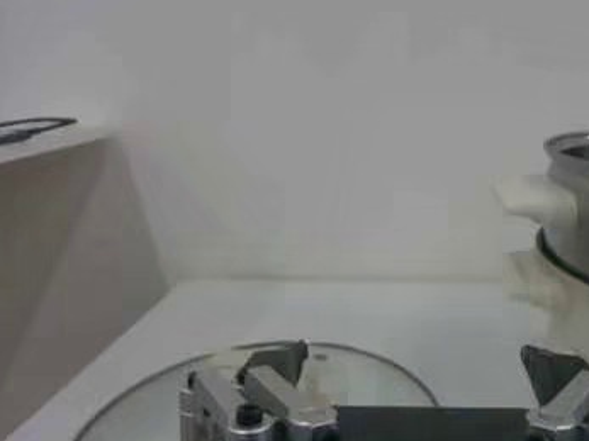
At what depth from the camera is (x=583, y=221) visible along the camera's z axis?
0.32 meters

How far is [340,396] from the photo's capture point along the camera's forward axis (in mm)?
486

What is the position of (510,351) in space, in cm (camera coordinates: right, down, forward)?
(21.2, 13.0, 52.3)

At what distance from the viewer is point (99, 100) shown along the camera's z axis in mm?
761

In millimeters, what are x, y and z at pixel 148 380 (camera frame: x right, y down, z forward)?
(-131, 148, 549)

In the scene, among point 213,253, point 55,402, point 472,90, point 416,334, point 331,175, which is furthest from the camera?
point 213,253

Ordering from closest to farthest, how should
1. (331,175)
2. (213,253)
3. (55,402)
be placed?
(55,402) → (331,175) → (213,253)

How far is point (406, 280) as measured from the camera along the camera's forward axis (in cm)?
71.5

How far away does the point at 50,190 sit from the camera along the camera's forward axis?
2.660ft

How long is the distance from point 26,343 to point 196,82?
0.47 m

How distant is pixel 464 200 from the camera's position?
68.4cm

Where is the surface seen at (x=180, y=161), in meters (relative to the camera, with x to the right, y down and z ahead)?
(-0.142, -0.075, 0.757)

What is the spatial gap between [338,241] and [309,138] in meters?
0.14

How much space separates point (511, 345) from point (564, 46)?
0.35 meters

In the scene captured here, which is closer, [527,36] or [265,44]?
[527,36]

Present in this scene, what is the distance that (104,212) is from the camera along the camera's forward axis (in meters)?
0.80

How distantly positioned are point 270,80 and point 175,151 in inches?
6.17

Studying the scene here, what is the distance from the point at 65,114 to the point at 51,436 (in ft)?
1.42

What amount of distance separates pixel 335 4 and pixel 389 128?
0.16 meters

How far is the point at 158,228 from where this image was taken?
0.79 meters

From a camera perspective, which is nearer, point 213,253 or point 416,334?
point 416,334

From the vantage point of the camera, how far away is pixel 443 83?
2.147ft

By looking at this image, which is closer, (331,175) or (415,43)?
(415,43)
